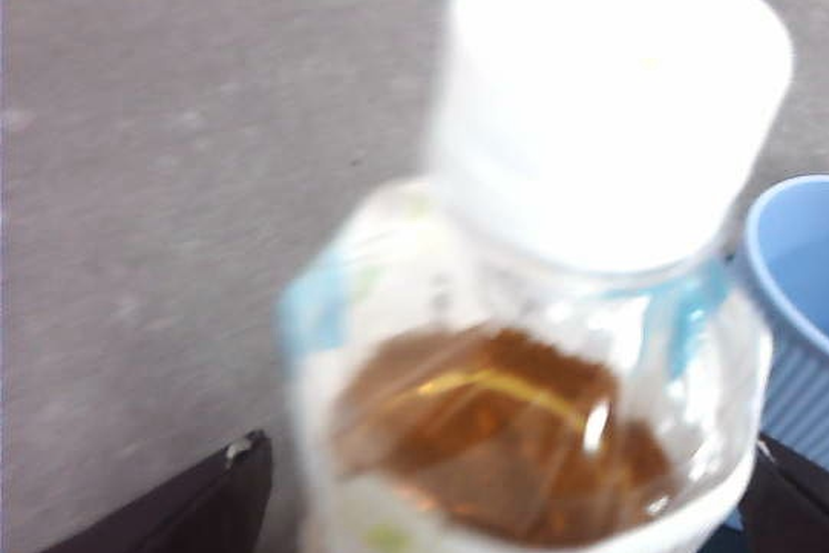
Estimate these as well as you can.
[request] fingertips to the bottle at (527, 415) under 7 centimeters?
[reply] Yes
